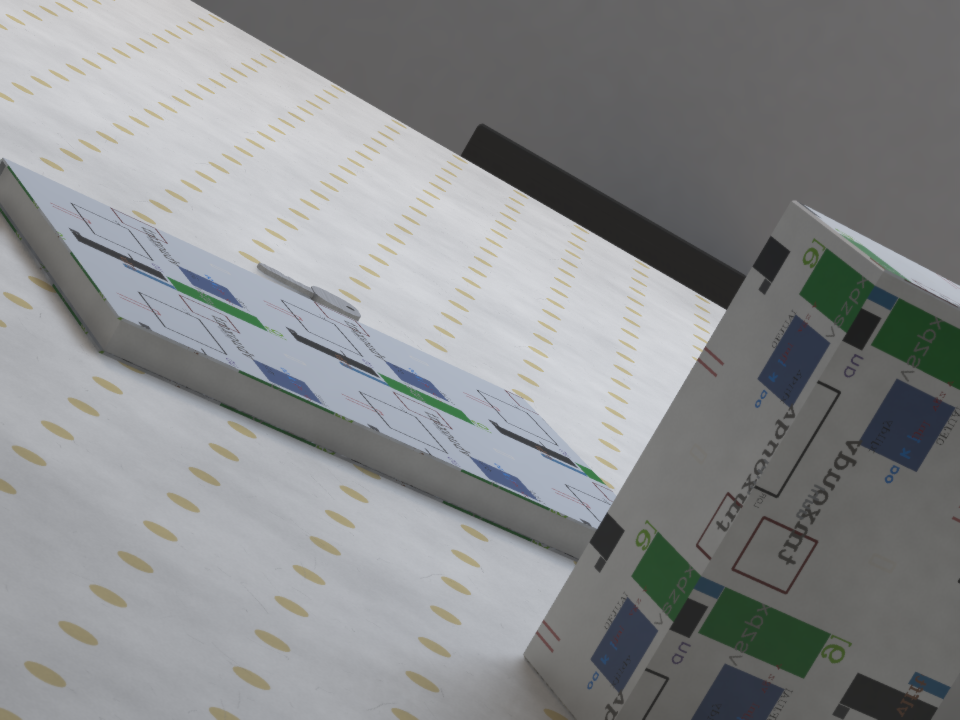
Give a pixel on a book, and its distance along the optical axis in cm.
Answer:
(304, 367), 119.4 cm

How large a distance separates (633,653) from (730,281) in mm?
3770

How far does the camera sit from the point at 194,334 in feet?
3.77

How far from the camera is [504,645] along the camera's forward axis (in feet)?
3.43

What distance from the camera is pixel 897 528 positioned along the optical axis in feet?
3.29

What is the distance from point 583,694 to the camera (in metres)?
1.01

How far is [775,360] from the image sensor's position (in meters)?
0.99

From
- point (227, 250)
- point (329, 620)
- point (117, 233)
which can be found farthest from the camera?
point (227, 250)

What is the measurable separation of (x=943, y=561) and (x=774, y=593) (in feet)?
0.18

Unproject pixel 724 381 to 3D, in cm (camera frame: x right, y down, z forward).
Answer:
(7.1, 0.6, 101.2)

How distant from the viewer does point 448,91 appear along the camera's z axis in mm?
5190

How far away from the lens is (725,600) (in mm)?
990

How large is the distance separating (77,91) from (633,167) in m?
3.41

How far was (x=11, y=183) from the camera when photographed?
1.24 meters

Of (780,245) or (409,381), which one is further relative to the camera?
(409,381)

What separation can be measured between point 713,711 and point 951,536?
0.09m

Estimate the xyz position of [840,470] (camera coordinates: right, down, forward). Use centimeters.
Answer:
(10.2, 3.1, 98.8)

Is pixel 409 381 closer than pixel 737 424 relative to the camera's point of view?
No
